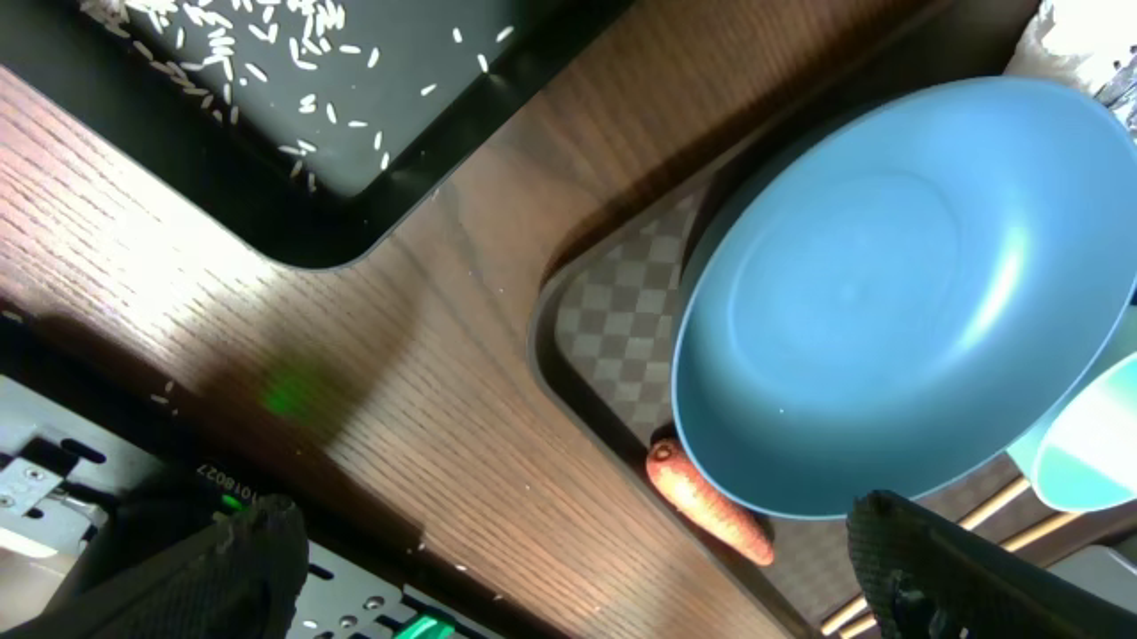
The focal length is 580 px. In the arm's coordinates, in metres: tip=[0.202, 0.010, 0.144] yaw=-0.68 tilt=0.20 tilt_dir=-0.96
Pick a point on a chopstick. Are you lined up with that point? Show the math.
Chopstick: pixel (985, 508)
Going straight down, the gripper lands at: (495, 214)
Error right in the picture ≈ 0.313 m
Error up in the picture ≈ -0.217 m
Picture right, in the arm's axes = (cos(yaw), sin(yaw)) = (cos(-0.68), sin(-0.68)) = (0.778, -0.629)
Picture up, in the arm's axes = (-sin(yaw), cos(yaw)) = (0.629, 0.778)
Move = error right · picture right + error up · picture up = 0.313 · (0.778, -0.629) + (-0.217) · (0.629, 0.778) = (0.107, -0.366) m
Goal = tip + move = (0.202, 0.010) + (0.107, -0.366) = (0.309, -0.356) m
Distance to move = √(0.107² + (-0.366)²) = 0.381 m
Lined up (within 0.02 m)? 0.381 ≥ 0.02, so no
